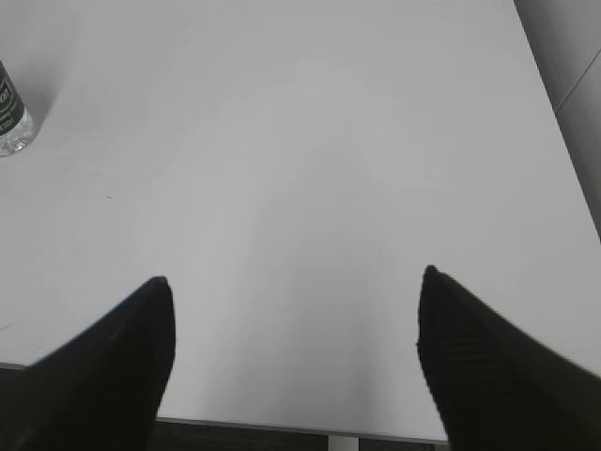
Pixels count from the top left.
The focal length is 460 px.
<question>In this photo, does the surface at 283,38 lie less than 0.24 m from the point the shot was taken from?
[A] Yes
[B] No</question>
<answer>B</answer>
<question>If I'm looking through this camera, how far away is the surface at 284,28?
[A] 0.906 m
[B] 0.541 m</question>
<answer>B</answer>
<question>I want to know how far the surface at 284,28 is from the surface at 567,99.
[A] 0.334 m
[B] 0.519 m</question>
<answer>A</answer>
<question>Is the surface at 567,99 out past 0.21 m from the camera?
[A] Yes
[B] No</question>
<answer>A</answer>
<question>From where this photo was taken, how far away is the surface at 414,67?
[A] 0.524 m
[B] 0.746 m</question>
<answer>A</answer>
<question>Work out whether the surface at 65,228 or the surface at 283,122 is the more distant one.
[A] the surface at 65,228
[B] the surface at 283,122</question>
<answer>B</answer>
<question>Please tell me the depth of the surface at 298,33 as seen from the camera.
[A] 1.357 m
[B] 0.538 m
[C] 2.155 m
[D] 0.855 m</question>
<answer>B</answer>
